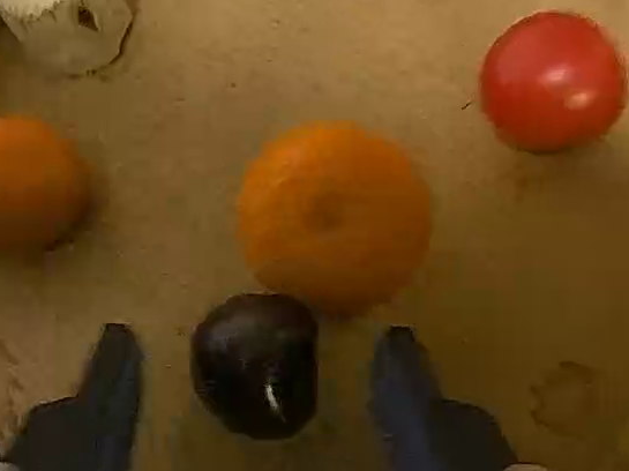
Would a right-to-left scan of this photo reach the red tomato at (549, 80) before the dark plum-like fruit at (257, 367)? Yes
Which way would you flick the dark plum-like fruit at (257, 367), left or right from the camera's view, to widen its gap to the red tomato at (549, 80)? Left
